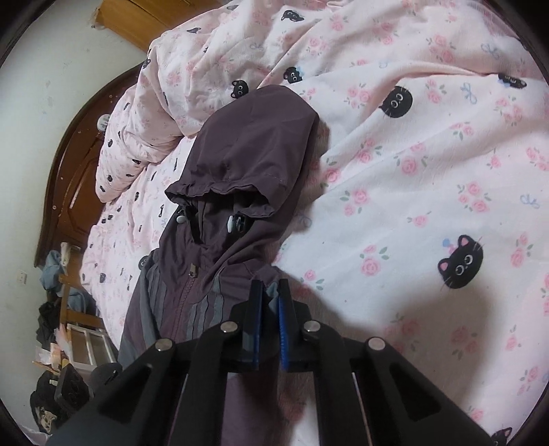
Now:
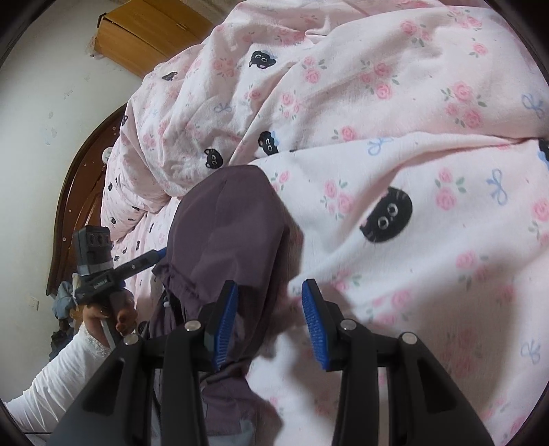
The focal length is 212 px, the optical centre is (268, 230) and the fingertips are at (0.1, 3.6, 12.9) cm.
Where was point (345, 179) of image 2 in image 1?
[364, 82]
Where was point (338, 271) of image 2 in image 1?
[365, 140]
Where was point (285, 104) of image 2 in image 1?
[312, 45]
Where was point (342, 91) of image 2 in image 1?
[358, 38]
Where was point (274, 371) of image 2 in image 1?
[309, 241]
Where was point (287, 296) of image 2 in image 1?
[319, 170]
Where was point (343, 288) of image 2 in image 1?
[368, 160]
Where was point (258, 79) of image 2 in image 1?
[291, 27]
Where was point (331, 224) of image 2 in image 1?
[354, 113]
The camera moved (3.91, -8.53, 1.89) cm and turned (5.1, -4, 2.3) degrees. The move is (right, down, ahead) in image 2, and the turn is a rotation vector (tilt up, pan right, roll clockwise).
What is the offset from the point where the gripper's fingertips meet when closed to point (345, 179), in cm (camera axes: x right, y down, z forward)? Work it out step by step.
Same point in image 1: (364, 82)
Lens distortion: too large to triangulate
Estimated depth: about 12.0 cm
Right of the camera: about 4.6 cm
Down from the camera: about -3.1 cm
Offset = (right, down, depth) - fingertips = (4.6, -3.1, 12.0) - (0.1, 3.6, 12.9) = (4.5, -6.7, -0.9) cm
If I closed now, would that point be between the fingertips? no
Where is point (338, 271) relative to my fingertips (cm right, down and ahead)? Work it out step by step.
Same point in image 1: (365, 140)
Lens distortion: too large to triangulate
Estimated depth: about 12.2 cm
Right of the camera: about 4.2 cm
Down from the camera: about 2.5 cm
Offset = (right, down, depth) - fingertips = (4.2, 2.5, 12.2) - (0.1, 3.6, 12.9) = (4.1, -1.1, -0.7) cm
If I closed now, would that point be between the fingertips? maybe
